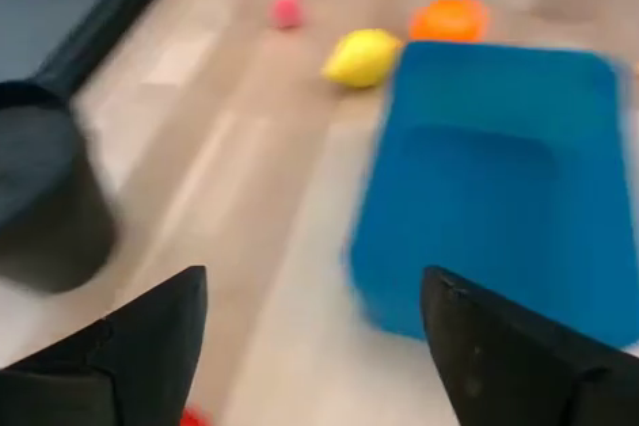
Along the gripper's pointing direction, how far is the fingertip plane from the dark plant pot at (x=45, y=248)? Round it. 12 cm
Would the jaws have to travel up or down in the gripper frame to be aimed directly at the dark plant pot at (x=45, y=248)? down
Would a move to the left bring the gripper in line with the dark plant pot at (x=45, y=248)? yes
